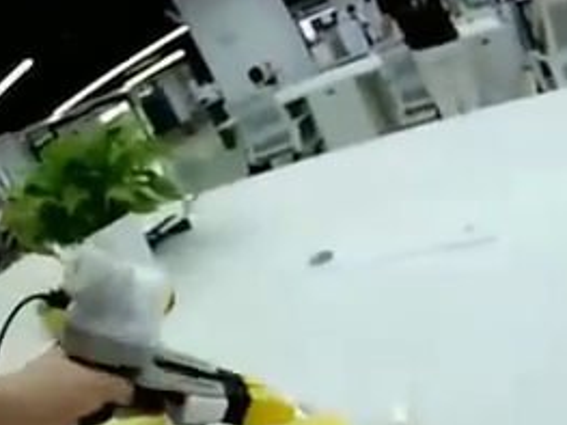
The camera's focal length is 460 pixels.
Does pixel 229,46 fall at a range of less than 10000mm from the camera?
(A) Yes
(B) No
A
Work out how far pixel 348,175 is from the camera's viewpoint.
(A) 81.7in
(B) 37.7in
B
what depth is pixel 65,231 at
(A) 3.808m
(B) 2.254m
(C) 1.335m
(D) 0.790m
D
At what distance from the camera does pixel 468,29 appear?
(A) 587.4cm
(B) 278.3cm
B
